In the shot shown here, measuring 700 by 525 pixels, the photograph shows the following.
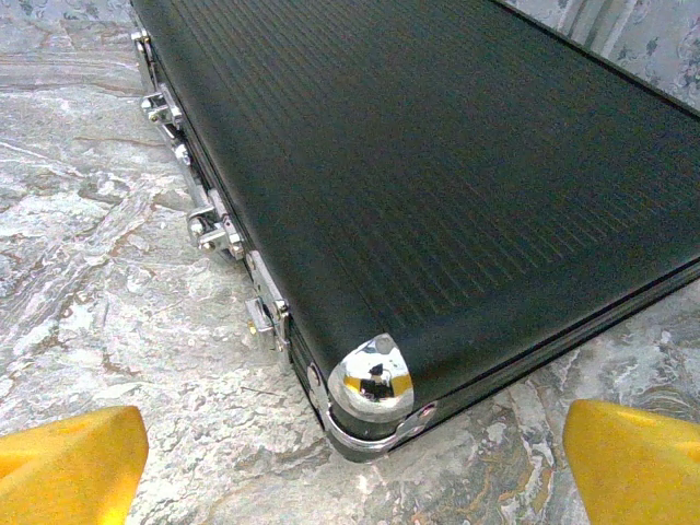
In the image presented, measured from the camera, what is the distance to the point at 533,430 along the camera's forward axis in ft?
0.524

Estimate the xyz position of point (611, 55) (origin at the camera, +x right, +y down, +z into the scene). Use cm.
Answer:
(23.1, -18.5, 37.5)

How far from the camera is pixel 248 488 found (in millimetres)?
141

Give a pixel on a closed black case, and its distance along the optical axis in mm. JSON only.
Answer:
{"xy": [438, 163], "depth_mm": 149}

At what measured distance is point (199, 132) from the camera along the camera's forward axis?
0.550 ft

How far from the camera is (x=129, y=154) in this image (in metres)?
0.246

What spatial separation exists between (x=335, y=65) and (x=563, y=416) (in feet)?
0.569

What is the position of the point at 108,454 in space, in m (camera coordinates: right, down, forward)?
(-0.046, 0.037, 0.081)

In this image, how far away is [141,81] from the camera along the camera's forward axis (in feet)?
0.973

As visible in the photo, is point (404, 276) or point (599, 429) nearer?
point (599, 429)

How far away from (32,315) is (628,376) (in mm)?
250

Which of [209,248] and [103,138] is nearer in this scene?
[209,248]

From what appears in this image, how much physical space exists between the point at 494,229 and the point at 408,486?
0.298 ft

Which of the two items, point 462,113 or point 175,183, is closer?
point 462,113

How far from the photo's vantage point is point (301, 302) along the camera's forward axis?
0.375 ft

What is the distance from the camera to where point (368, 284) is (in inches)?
4.51

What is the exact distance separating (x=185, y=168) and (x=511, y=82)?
170 mm

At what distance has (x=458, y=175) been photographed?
0.147 m
